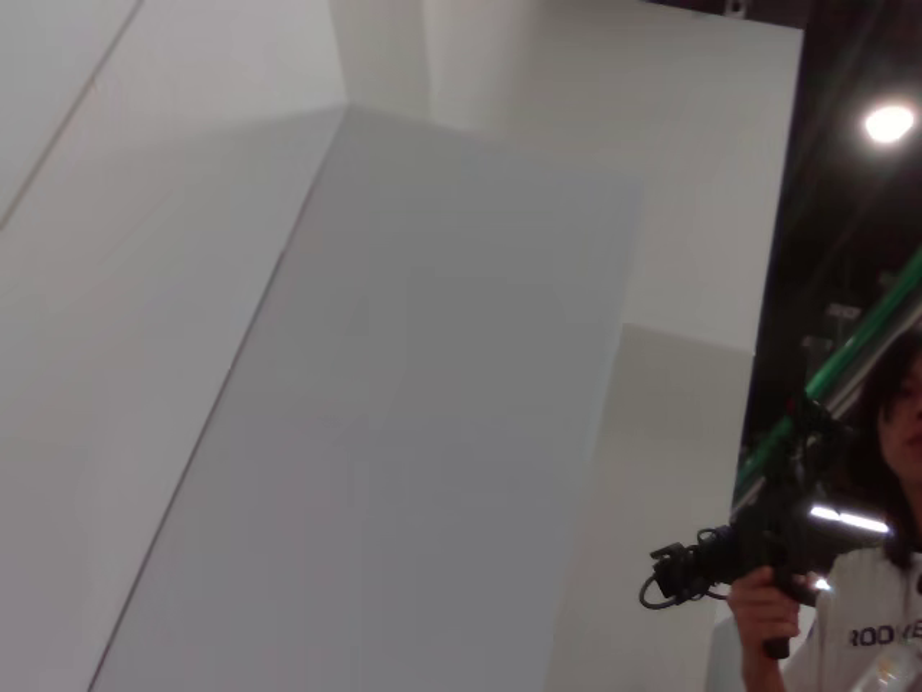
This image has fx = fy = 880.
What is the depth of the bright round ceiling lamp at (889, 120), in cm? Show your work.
True size ≈ 14.7 cm
Edge pixels: (882, 106), (898, 139)
Apparent size = sqrt((898 - 882)^2 + (139 - 106)^2) = 37 px
Distance = focal length * true size / apparent size = 880 * 14.7 / 37 = 349.6 cm
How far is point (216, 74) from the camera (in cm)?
74.8
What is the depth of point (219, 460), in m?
0.859
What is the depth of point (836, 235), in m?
4.310
